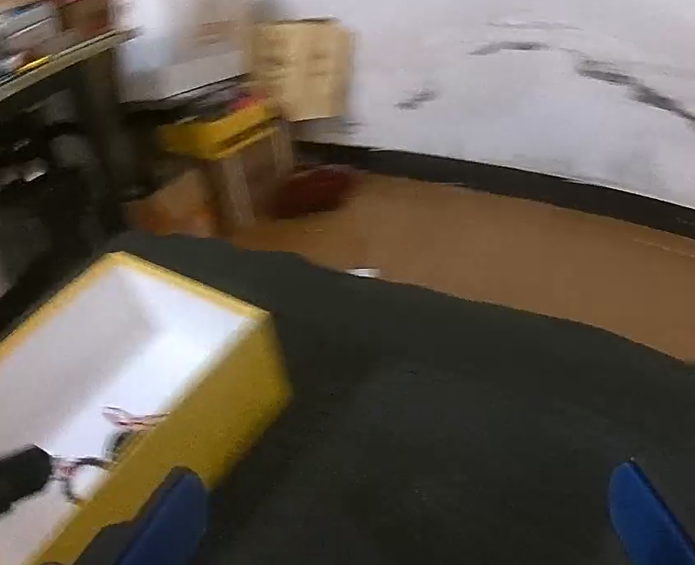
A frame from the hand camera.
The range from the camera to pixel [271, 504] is 394 mm.
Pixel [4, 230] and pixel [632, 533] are 1502 mm apart.
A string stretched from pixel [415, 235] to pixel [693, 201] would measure 917 mm.
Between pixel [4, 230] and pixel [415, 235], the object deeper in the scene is pixel [415, 235].
